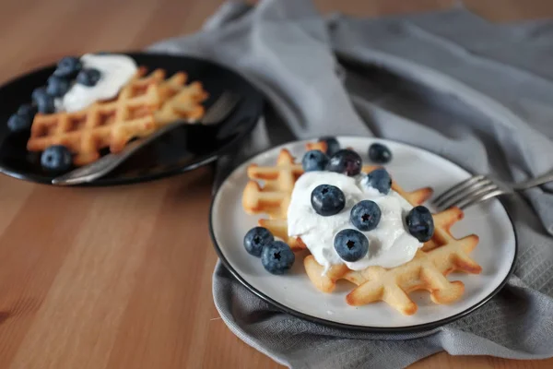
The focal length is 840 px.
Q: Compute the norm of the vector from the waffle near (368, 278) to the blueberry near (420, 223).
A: Straight line: 4.1 centimeters.
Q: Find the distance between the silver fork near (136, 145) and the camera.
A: I'd say 55.4 centimeters.
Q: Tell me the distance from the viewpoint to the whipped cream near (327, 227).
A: The camera is 45.7 centimeters from the whipped cream near (327, 227).
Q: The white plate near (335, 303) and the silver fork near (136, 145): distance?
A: Somewhere around 18.7 centimeters.
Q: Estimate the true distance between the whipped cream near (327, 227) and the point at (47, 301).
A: Around 16.0 centimeters, point to point.
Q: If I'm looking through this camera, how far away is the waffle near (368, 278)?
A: The depth is 44.6 centimeters.
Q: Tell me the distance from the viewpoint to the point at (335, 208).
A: It's 45.5 centimeters away.
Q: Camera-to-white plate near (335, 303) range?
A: Roughly 44.4 centimeters.
